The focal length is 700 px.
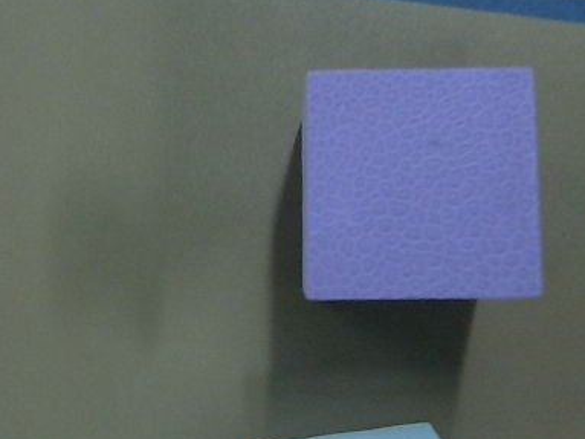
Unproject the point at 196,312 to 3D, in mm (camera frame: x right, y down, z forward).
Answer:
(-33, 32, 245)

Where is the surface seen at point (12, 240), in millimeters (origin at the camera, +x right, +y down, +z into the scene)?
(-98, 8, 245)

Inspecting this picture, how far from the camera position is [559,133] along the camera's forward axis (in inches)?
9.86

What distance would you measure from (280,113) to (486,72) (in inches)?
3.22

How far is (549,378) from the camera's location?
24.7 centimetres

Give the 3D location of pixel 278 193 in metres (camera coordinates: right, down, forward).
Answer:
(-0.005, -0.009, 0.247)

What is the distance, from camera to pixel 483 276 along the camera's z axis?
0.19 m

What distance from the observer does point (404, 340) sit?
0.25m

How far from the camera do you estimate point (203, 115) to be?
24.8cm

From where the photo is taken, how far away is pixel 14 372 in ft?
0.80

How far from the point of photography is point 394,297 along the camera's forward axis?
0.19 m

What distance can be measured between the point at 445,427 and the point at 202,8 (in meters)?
0.17

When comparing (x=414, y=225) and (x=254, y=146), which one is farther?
(x=254, y=146)

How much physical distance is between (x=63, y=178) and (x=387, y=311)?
4.81 inches

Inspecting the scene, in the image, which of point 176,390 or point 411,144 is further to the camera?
point 176,390

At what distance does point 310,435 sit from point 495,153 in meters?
0.12

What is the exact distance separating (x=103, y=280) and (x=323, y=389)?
8.4 centimetres

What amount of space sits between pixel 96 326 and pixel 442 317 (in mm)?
119

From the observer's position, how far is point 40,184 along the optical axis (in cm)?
24.5

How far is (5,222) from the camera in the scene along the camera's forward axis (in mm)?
245

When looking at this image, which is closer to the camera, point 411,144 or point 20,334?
point 411,144
